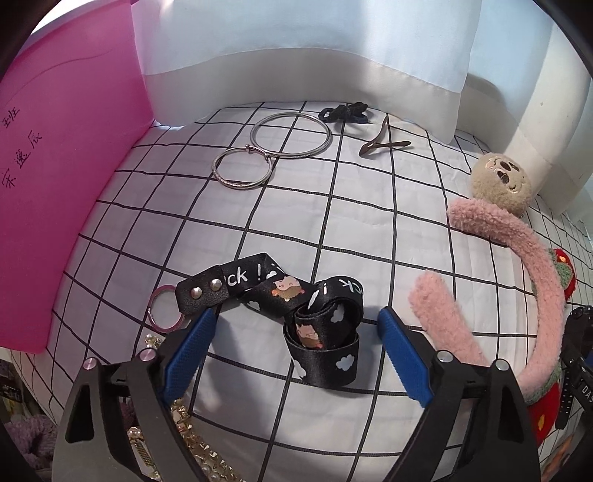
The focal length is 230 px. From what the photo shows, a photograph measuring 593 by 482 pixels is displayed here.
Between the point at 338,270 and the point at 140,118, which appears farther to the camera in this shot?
the point at 140,118

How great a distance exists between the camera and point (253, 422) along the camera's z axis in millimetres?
90

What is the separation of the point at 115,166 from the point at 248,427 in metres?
0.253

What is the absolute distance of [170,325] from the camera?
0.368 ft

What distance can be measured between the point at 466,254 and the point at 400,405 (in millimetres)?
113

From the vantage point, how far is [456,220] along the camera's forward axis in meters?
0.138

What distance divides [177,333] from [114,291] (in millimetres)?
88

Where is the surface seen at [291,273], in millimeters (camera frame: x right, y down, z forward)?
(-3, 14, 128)

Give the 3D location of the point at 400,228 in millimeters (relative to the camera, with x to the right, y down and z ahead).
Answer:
(70, -13, 142)

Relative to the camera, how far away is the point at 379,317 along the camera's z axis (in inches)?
4.34

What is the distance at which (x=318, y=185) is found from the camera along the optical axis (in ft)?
0.517

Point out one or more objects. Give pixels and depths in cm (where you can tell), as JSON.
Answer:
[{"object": "black printed ribbon lanyard", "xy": [296, 315], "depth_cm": 9.2}, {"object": "large bangle", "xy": [291, 135]}, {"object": "small bangle", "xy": [242, 168]}]

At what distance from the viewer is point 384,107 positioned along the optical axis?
207 millimetres

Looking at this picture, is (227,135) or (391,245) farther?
(227,135)

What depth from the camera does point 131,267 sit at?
0.419ft

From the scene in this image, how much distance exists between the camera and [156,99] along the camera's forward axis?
0.556 feet

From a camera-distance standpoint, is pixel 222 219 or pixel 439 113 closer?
pixel 222 219

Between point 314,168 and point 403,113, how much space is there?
0.136 meters
